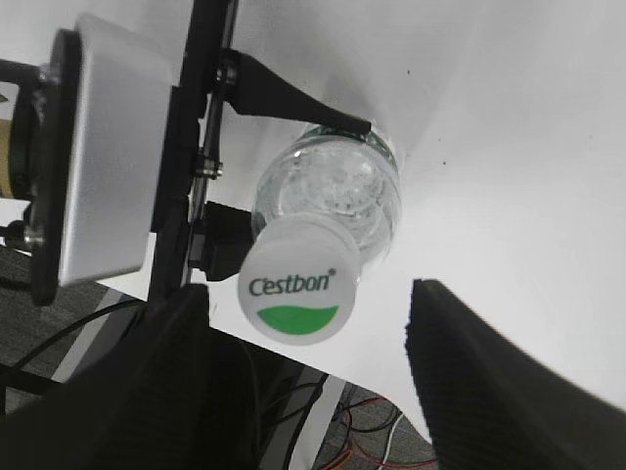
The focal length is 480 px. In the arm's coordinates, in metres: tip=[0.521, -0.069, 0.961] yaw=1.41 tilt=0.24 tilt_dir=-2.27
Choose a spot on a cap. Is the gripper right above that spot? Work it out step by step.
Cap: pixel (297, 294)
Going straight down, the gripper lands at: (311, 315)
Error right in the picture ≈ -0.003 m
Error up in the picture ≈ 0.006 m
Picture right, in the arm's axes = (cos(yaw), sin(yaw)) = (cos(1.41), sin(1.41)) = (0.160, 0.987)
Picture up, in the arm's axes = (-sin(yaw), cos(yaw)) = (-0.987, 0.160)
Move = error right * picture right + error up * picture up = -0.003 * (0.160, 0.987) + 0.006 * (-0.987, 0.160) = (-0.006, -0.002) m
New position = tip + move = (0.521, -0.069) + (-0.006, -0.002) = (0.515, -0.071) m
Length of the move = sqrt((-0.006)^2 + (-0.002)^2) = 0.006 m
Lined up (within 0.02 m)? 0.006 < 0.02, so yes
